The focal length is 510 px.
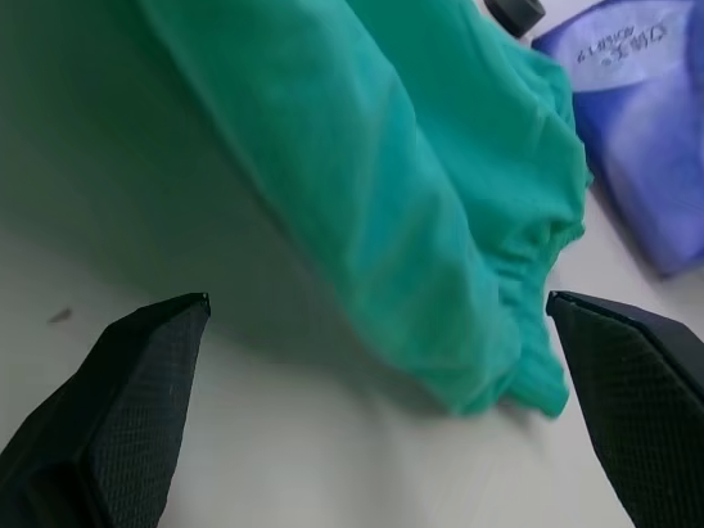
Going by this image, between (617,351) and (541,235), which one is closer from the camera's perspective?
(617,351)

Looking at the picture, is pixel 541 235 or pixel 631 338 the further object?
pixel 541 235

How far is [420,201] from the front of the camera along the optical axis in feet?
0.37

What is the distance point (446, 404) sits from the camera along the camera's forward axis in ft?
0.58

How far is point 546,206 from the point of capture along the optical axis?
9.13 inches

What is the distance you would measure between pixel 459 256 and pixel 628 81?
389mm

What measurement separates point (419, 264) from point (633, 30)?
1.401 feet

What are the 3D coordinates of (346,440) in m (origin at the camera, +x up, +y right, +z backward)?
(-0.051, -0.002, -0.146)

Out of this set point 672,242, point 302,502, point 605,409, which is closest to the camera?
point 605,409

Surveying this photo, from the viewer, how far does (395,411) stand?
0.16 meters

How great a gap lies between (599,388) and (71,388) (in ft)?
0.27

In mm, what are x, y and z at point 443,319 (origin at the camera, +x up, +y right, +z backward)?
(-14, 23, -132)

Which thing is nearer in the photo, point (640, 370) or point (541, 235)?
point (640, 370)

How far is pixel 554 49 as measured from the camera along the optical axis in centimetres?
44.8

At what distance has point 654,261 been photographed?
1.348 ft

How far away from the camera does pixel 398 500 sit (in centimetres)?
14.7

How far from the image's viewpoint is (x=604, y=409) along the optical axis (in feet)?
0.28

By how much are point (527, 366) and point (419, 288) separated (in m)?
0.10

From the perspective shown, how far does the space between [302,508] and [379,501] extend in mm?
27

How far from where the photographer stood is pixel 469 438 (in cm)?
17.9

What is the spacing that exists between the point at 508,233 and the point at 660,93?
292mm

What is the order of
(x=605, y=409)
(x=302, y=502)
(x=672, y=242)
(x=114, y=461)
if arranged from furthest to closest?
1. (x=672, y=242)
2. (x=302, y=502)
3. (x=605, y=409)
4. (x=114, y=461)

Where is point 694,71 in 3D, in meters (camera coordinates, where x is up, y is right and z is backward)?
(0.152, 0.270, -0.409)
